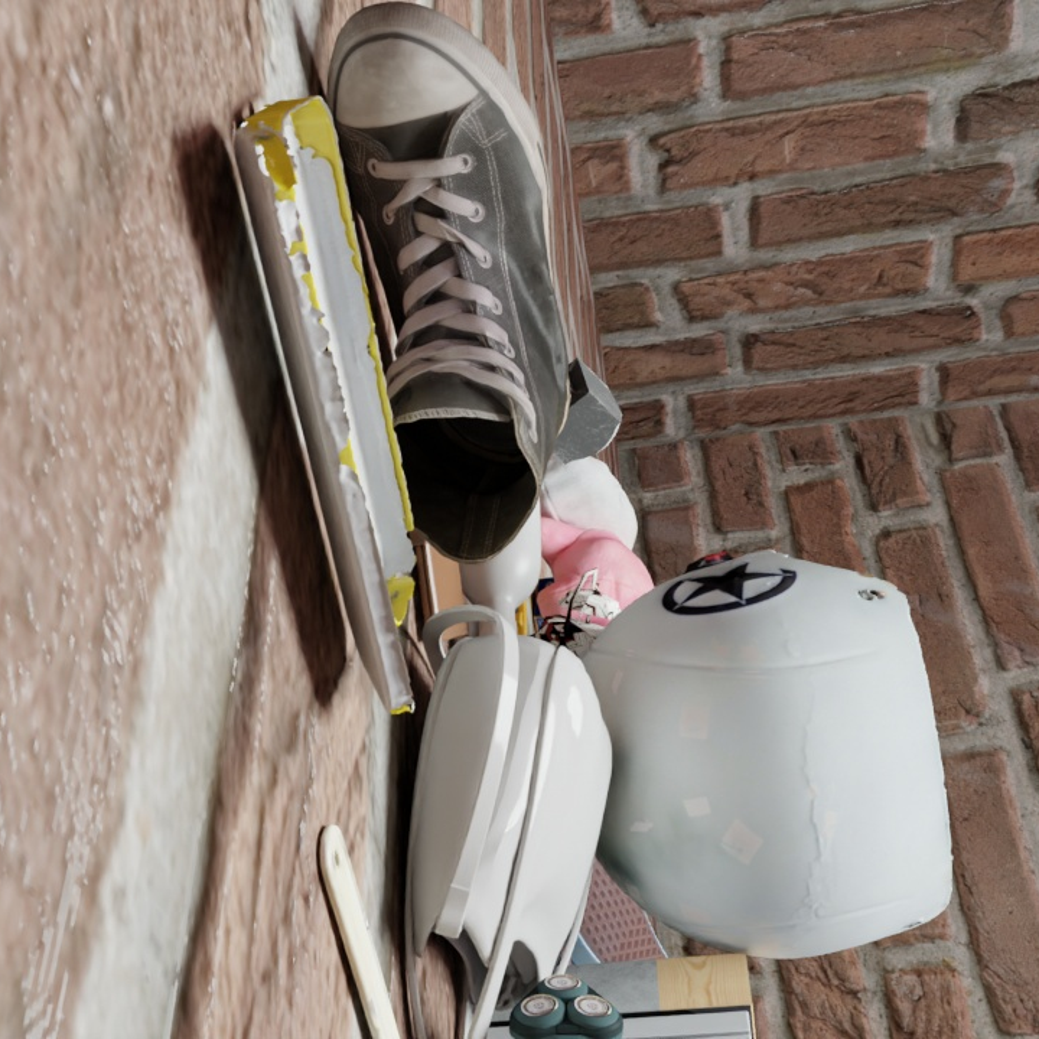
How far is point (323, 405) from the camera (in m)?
0.463
